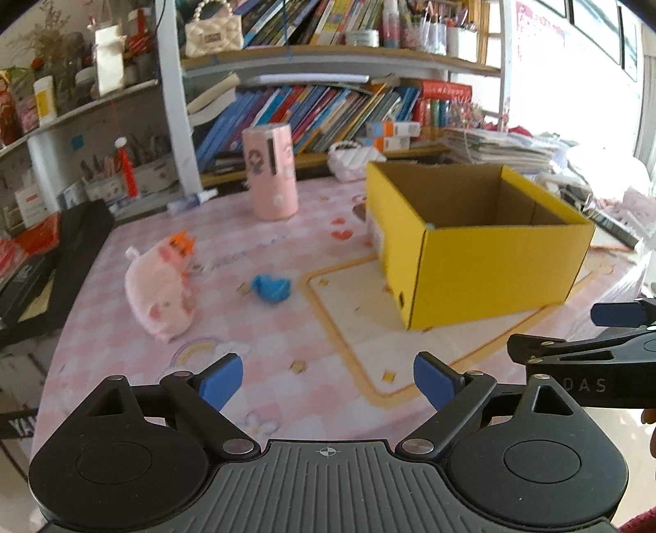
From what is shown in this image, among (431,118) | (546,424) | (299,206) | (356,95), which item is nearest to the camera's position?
(546,424)

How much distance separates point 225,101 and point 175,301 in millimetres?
507

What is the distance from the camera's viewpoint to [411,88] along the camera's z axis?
73.7 centimetres

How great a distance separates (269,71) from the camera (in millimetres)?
630

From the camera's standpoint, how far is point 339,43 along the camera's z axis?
0.589 m

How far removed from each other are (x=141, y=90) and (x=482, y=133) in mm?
858

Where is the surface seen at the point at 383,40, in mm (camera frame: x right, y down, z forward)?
(140, -625, 601)

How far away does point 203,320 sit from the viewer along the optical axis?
32.9 cm

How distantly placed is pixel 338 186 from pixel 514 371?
51.9 cm

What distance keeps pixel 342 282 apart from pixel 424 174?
0.667ft

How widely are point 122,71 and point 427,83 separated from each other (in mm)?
810

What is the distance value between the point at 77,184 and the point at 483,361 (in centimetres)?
99.2

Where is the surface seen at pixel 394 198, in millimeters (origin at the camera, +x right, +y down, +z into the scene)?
(68, -88, 307)

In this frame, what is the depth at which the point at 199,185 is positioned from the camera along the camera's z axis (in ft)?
2.008

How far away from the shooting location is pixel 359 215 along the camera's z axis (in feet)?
1.719

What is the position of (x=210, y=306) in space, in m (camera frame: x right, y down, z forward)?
(-0.142, 0.028, 0.347)

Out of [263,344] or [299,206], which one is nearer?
[263,344]

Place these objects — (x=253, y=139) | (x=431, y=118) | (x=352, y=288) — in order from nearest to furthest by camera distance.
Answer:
(x=352, y=288) → (x=253, y=139) → (x=431, y=118)

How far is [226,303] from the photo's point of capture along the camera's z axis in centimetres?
35.1

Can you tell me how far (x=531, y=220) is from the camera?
14.60 inches

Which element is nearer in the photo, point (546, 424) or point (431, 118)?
point (546, 424)

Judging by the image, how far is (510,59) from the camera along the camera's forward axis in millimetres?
638

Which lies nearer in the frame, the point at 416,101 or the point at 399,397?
the point at 399,397
